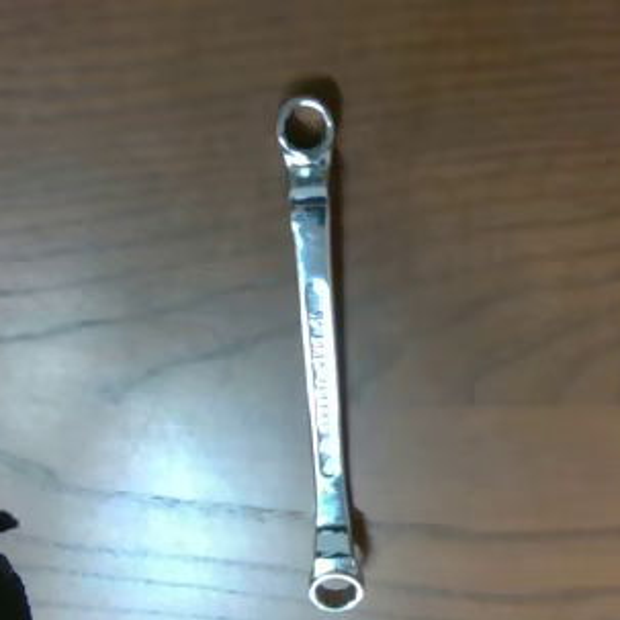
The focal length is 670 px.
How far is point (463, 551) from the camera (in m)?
0.236
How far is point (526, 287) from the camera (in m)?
0.198
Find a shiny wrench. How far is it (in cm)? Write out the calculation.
Pixel: (336, 571)
Edge pixels: (303, 96), (335, 611)
Size in the image = √((335 - 303)² + (611 - 96)²) = 516 px
Actual size ≈ 16.5 cm
Depth = focal length × actual size / size in the image = 670 × 16.5 / 516 = 21.4 cm
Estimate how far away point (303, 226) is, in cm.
18.0
